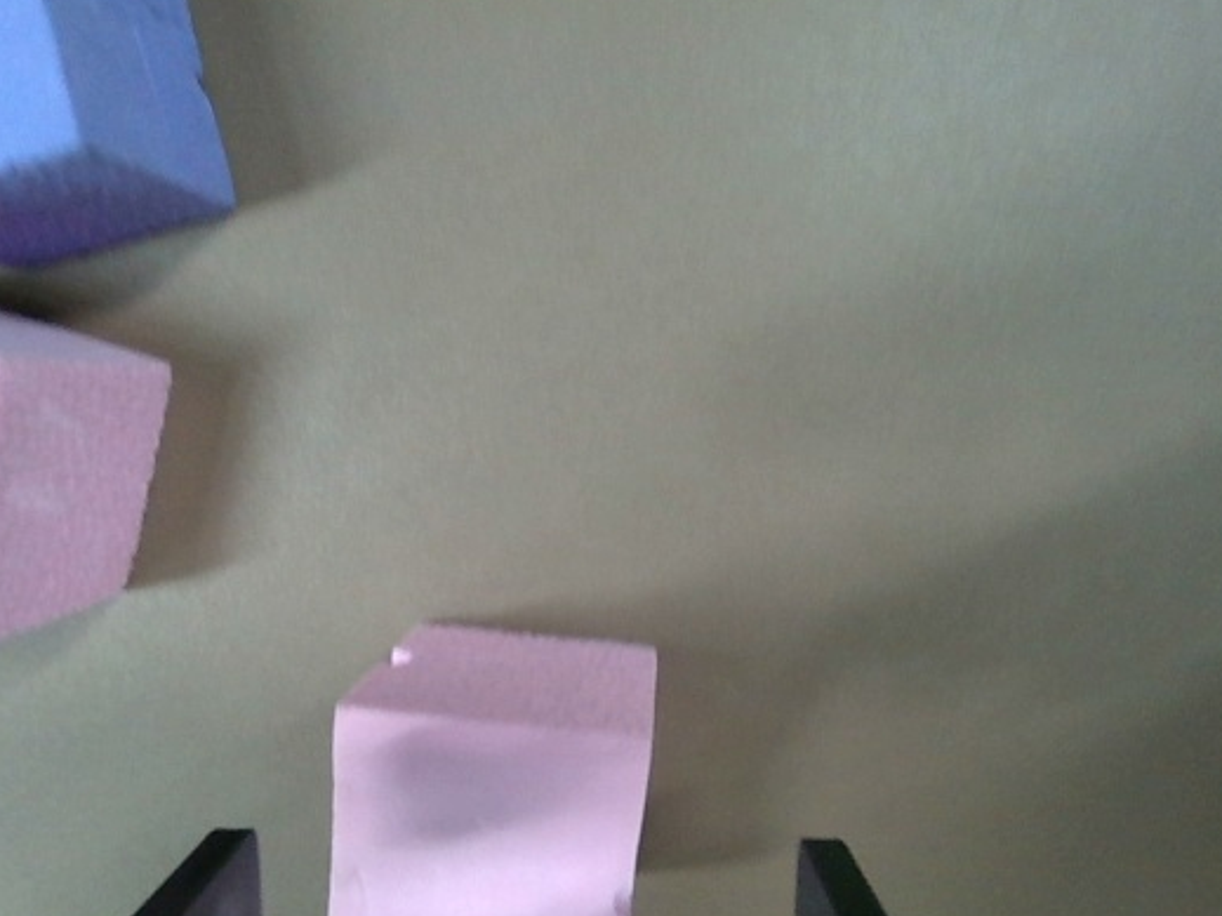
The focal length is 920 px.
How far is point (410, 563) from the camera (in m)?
0.225
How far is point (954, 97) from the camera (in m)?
0.196
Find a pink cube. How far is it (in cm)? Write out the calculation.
Position in the image: (493, 825)
Opposite edges: (333, 808), (640, 840)
Apparent span = sqrt((640 - 333)^2 + (840 - 808)^2) = 309 px
Real span: about 5.8 cm
Distance = focal length * real span / apparent span = 920 * 5.8 / 309 = 17.3 cm
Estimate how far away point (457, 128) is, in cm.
20.6
